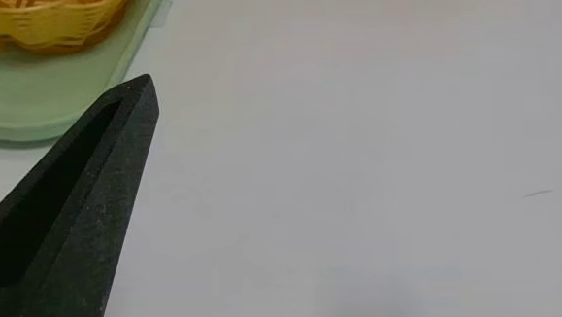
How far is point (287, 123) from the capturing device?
0.294 meters

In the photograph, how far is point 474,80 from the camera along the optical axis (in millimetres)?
337

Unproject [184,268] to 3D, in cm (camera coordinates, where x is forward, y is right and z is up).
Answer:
(23.0, -3.3, -3.9)

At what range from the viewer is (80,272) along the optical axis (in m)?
0.087

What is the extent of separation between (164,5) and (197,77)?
7.0 centimetres

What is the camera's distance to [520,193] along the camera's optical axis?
0.274 metres

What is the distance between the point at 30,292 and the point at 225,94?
234mm

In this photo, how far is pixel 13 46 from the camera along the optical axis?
31.1cm

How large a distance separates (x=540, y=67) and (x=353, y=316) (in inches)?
8.43

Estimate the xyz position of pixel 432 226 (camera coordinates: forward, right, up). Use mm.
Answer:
(255, 62, -27)

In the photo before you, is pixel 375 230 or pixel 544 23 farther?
pixel 544 23

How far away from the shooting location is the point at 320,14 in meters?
0.371

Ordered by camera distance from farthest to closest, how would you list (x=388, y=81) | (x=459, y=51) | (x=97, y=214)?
(x=459, y=51) → (x=388, y=81) → (x=97, y=214)

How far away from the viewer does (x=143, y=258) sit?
23.2 centimetres

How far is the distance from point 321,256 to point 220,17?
170mm

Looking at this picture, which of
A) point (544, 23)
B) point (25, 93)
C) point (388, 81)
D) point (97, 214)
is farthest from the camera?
point (544, 23)

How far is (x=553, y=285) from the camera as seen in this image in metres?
0.238

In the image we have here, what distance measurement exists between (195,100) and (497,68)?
0.172 m

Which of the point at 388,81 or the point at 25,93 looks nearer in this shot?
the point at 25,93

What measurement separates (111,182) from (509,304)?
0.179 m

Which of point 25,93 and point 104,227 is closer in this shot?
point 104,227

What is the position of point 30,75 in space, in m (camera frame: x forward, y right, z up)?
(0.296, -0.113, 0.038)

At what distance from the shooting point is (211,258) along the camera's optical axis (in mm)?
234
